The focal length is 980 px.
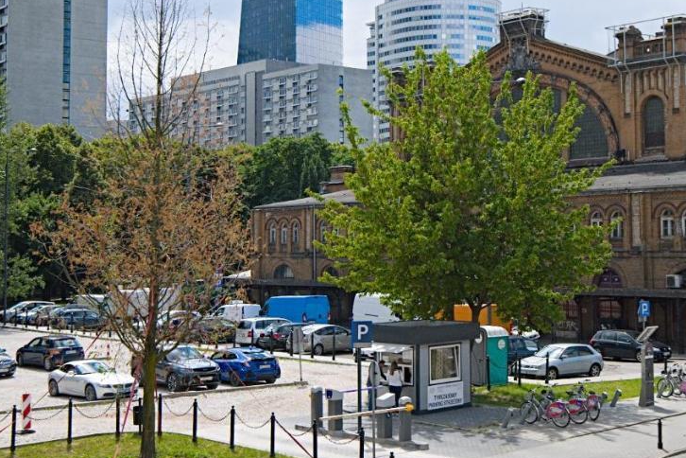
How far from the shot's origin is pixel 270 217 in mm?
72167

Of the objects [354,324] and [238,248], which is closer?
[238,248]

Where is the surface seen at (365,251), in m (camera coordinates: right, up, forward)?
(0.75, -0.72, 32.25)

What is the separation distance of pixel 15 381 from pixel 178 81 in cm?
1962

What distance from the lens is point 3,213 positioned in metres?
63.0

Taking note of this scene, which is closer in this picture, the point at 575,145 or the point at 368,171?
the point at 368,171

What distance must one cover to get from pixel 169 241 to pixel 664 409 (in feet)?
55.1

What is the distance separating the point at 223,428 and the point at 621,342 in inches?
939

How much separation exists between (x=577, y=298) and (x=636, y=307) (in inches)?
148

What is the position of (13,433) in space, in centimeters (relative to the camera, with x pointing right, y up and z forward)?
(-709, -440, 2224)

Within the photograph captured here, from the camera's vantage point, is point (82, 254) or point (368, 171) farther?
point (368, 171)

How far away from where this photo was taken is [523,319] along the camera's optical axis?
33926mm

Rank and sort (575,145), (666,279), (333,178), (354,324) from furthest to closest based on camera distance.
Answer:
(333,178) → (575,145) → (666,279) → (354,324)

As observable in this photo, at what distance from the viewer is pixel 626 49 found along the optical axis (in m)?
56.0

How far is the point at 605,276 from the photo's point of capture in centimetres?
5103

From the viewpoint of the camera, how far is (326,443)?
24746mm

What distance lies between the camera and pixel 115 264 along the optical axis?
21.2m

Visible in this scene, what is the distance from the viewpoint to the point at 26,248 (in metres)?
80.0

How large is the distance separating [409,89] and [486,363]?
32.5ft

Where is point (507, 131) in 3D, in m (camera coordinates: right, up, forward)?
(5.67, 3.36, 33.16)

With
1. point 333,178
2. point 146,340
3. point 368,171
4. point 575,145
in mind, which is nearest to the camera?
point 146,340

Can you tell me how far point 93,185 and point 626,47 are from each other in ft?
142

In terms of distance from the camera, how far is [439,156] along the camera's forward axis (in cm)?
3160
